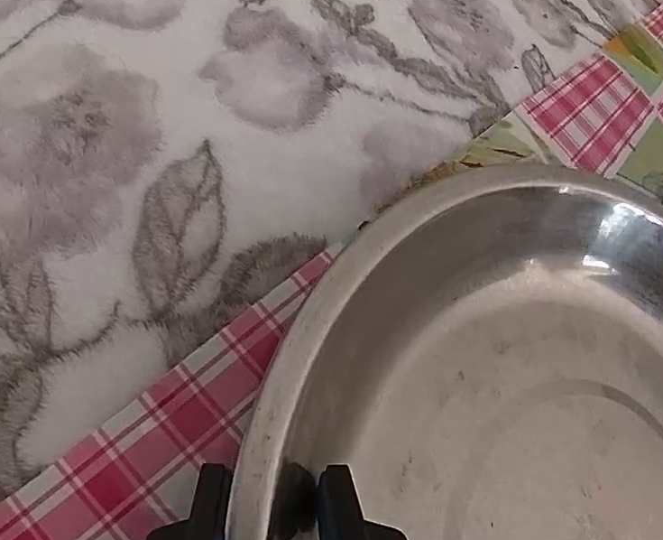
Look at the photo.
Input: Camera-to-large steel plate at (552, 432) range, in mm? Tell me briefly.
Output: Depth: 151 mm.
Input: Compare the depth of the grey floral cloth at (17, 125) and the spot at pixel (494, 89); which is closer to the camera? Reply in plain English.
Output: The grey floral cloth at (17, 125), by the look of it.
Input: Work out how far the spot at pixel (117, 335) is from the camera's viewpoint. I need it in mm. Answer in a sentence.
Output: The depth is 129 mm.
Input: Which of these two is further from the camera: the spot at pixel (111, 273), the spot at pixel (504, 125)? Tell me briefly.
Output: Looks like the spot at pixel (504, 125).
Input: How far is the spot at pixel (132, 302) from where the picture was taken, in mm? Answer in a sentence.
Output: I'd estimate 134 mm.
Input: What's the z-distance of the spot at pixel (99, 276) from the camera, in mm? Tell me briefly.
Output: Maybe 134 mm.
